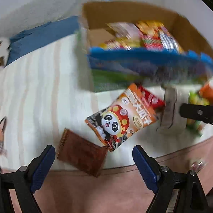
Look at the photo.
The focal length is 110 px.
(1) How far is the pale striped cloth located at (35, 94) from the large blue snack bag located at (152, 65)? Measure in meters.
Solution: 0.233 m
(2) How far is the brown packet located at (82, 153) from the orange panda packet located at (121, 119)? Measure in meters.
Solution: 0.091 m
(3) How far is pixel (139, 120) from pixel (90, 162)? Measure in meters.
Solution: 0.115 m
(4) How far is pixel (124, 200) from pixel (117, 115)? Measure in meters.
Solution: 0.170 m
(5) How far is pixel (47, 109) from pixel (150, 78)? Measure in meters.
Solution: 0.203 m
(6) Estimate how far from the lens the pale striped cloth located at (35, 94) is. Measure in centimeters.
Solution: 20.9 cm
